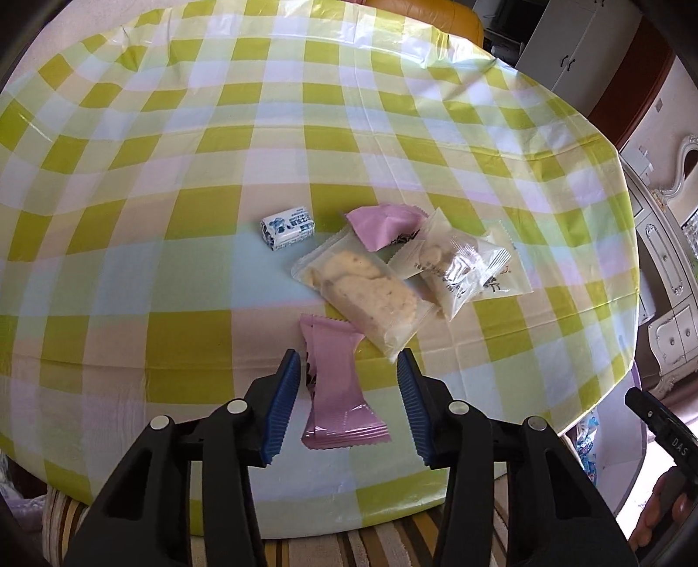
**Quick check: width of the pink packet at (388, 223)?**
2.9 cm

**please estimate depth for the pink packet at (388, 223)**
17.4 cm

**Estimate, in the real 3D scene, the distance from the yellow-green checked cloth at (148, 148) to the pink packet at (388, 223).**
26.9 cm

